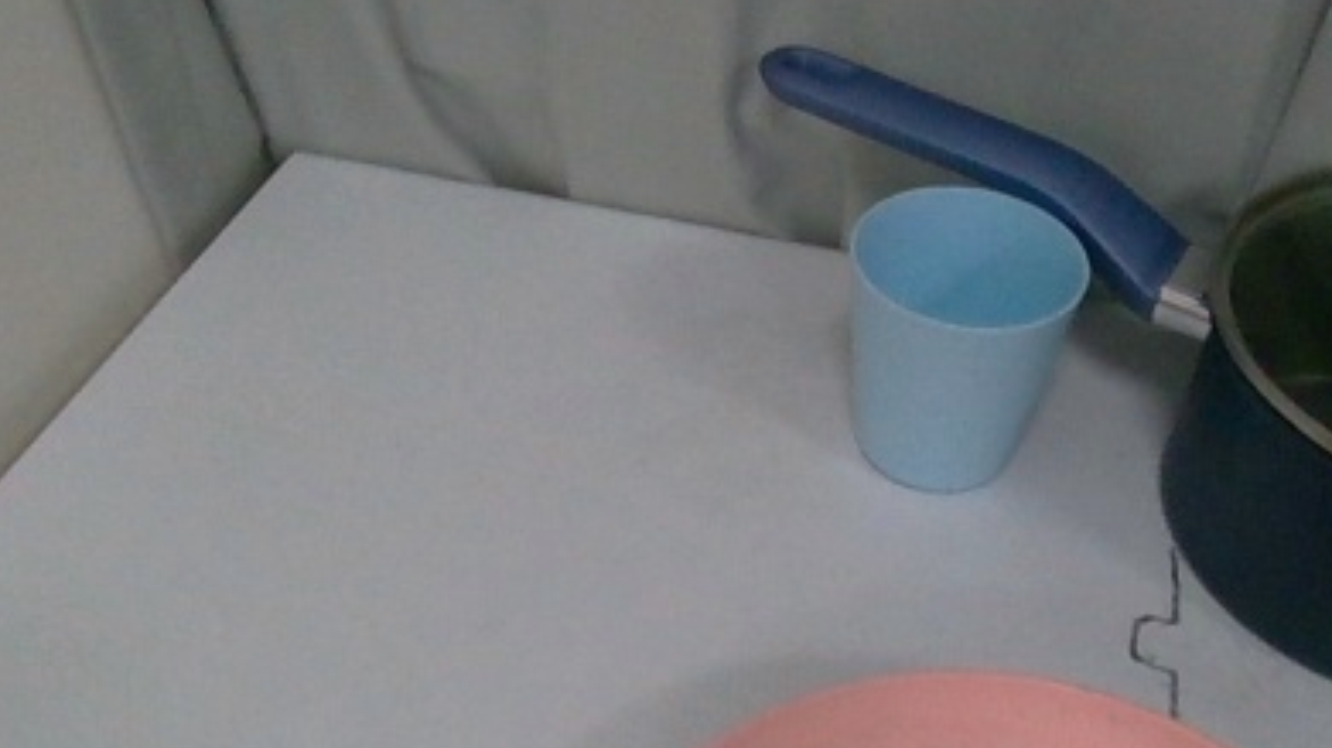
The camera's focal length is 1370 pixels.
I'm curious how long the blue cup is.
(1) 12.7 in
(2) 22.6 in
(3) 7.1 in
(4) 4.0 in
4
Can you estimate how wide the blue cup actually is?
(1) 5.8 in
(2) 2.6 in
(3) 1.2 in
2
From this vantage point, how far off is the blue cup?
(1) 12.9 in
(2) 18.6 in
2
